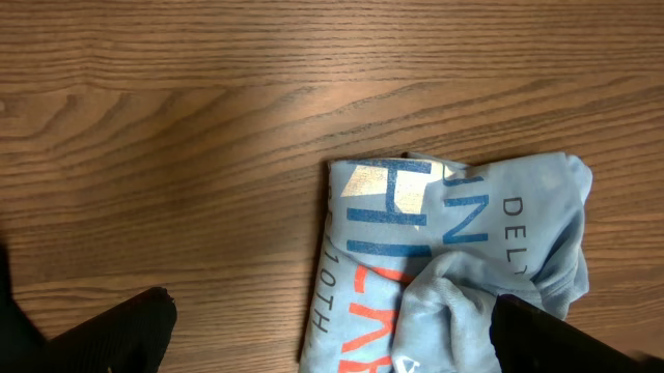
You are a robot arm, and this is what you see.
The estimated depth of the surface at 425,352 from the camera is 22.6 cm.
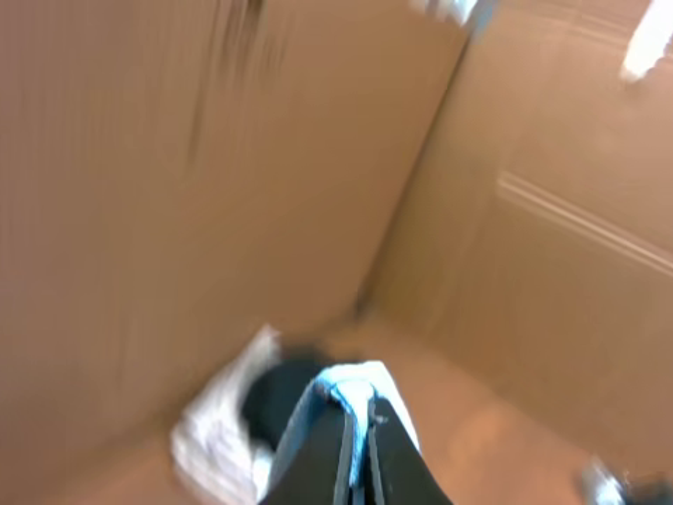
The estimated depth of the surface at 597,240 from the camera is 88.3 cm.
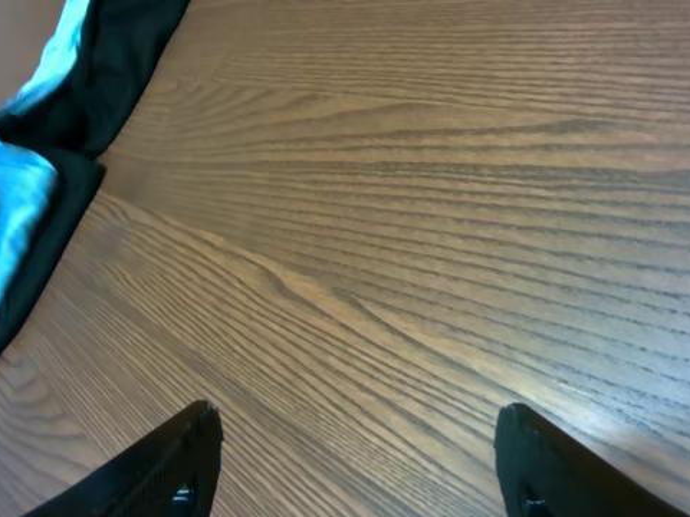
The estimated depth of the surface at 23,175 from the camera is 43.0 cm.
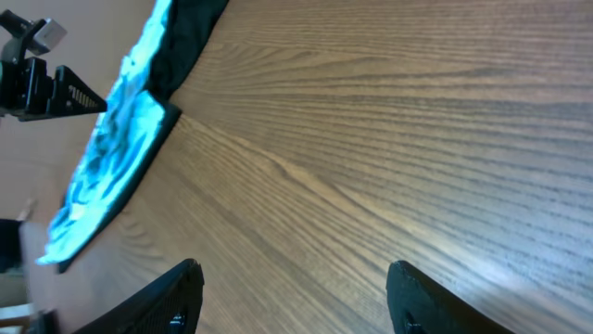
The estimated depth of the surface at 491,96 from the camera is 20.1 cm.
